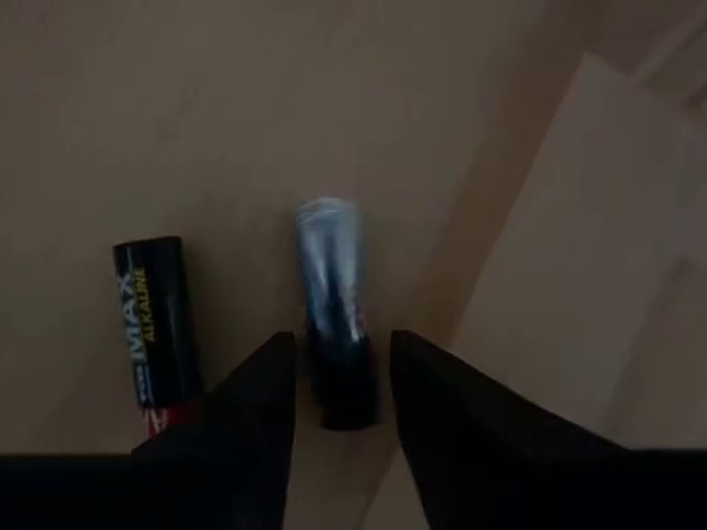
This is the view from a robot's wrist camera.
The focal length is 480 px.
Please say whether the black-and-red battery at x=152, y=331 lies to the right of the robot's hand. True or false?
False
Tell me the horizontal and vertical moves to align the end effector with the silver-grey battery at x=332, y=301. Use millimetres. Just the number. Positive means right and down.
-3, -13
